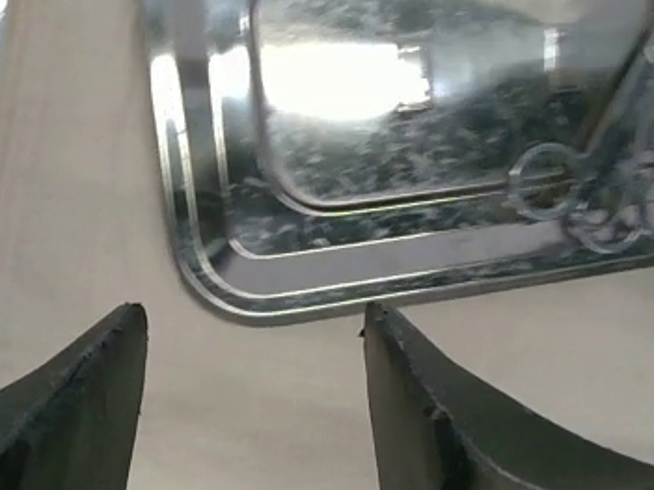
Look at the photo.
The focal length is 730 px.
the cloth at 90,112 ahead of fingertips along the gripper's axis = 0.105 metres
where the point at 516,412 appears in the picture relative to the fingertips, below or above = below
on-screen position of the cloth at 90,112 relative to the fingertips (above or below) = above
